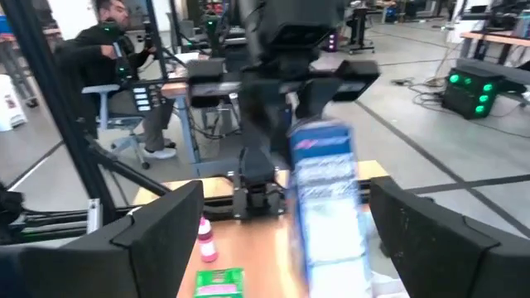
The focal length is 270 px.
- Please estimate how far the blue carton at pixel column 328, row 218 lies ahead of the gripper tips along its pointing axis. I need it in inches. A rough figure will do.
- The blue carton at pixel column 328, row 218 is 2 inches ahead.
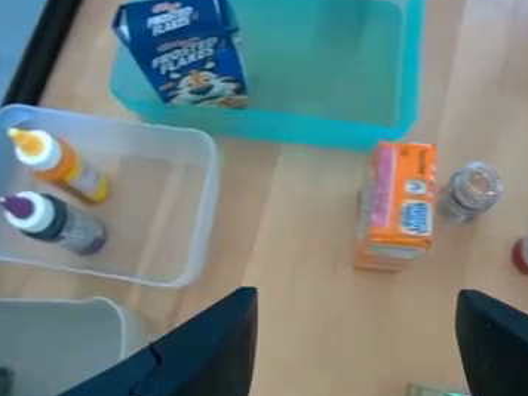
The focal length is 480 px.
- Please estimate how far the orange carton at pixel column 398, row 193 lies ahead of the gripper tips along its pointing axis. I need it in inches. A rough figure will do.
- The orange carton at pixel column 398, row 193 is 8 inches ahead.
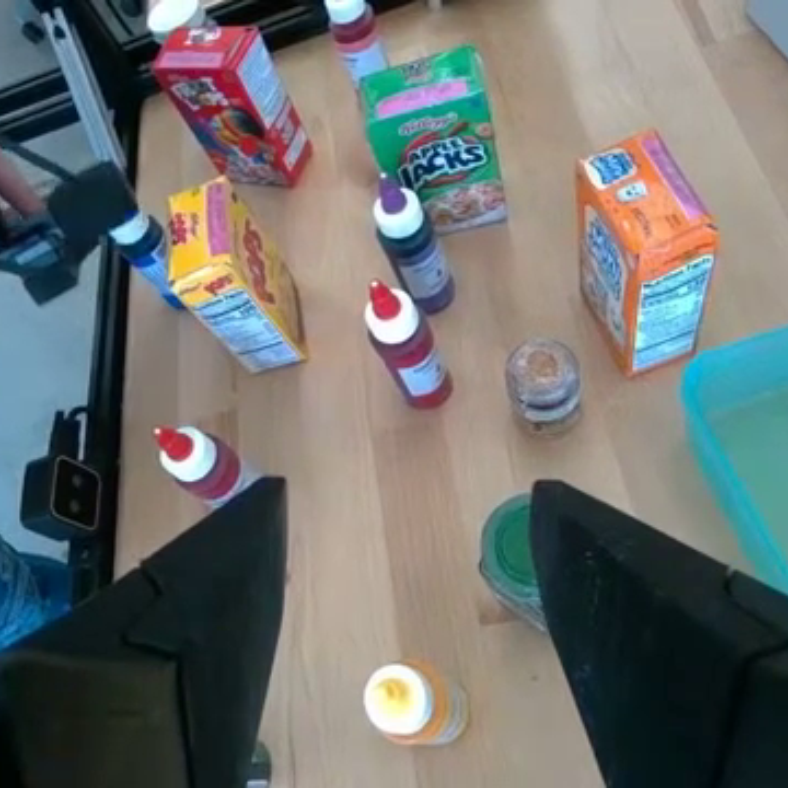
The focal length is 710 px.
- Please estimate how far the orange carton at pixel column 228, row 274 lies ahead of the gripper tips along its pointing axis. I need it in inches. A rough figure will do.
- The orange carton at pixel column 228, row 274 is 12 inches ahead.
